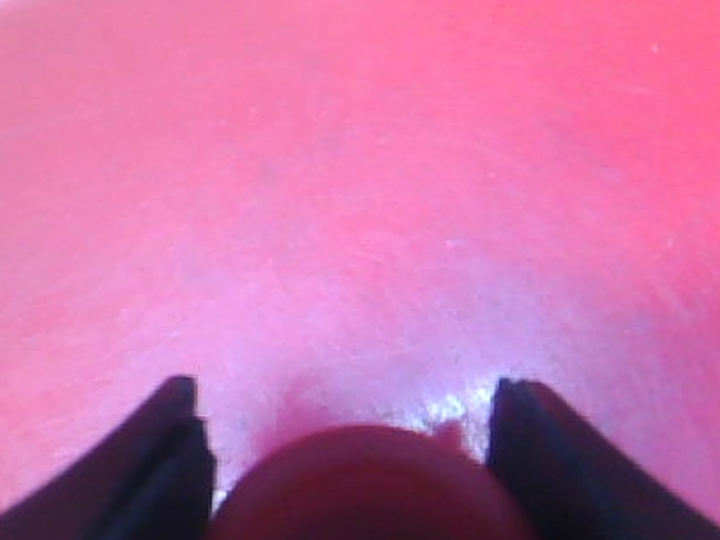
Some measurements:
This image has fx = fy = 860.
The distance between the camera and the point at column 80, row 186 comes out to 0.18m.
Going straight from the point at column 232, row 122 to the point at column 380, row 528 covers 0.12m.
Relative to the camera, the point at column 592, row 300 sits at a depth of 0.17m.
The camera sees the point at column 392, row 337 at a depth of 0.17m.
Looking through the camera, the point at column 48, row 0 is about 0.19m away.
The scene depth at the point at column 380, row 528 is 0.09m.
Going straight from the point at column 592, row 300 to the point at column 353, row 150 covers 0.06m.
